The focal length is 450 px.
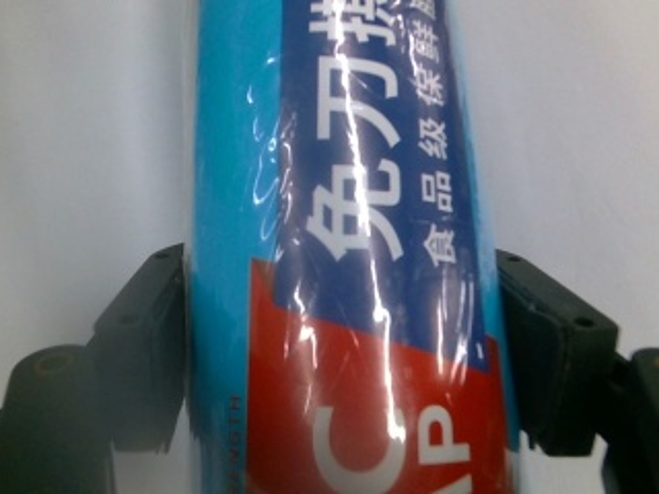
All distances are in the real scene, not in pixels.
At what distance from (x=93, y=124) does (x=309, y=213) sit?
14.3 centimetres

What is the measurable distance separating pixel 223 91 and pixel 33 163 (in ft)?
0.423

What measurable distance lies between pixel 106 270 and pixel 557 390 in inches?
5.66

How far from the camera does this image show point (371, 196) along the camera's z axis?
6.2 cm

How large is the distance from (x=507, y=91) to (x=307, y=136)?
0.560 ft

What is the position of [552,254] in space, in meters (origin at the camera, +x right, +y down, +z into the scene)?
(0.091, 0.003, 0.191)

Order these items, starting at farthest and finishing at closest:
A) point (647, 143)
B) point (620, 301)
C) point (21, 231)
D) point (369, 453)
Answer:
point (647, 143) → point (620, 301) → point (21, 231) → point (369, 453)

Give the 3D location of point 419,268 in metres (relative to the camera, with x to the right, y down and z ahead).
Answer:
(0.012, 0.003, 0.062)

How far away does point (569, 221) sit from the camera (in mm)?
196

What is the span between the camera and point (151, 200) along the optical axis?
0.538 ft

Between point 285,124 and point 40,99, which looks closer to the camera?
point 285,124

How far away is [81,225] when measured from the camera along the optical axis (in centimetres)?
15.7

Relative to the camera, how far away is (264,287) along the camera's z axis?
6.1cm

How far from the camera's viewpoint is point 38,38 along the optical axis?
16.9 centimetres

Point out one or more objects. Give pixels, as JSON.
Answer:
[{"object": "roll", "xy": [340, 206]}]

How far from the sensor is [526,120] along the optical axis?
20.3 centimetres

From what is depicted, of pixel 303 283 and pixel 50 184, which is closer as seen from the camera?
pixel 303 283

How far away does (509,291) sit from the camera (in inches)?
3.15
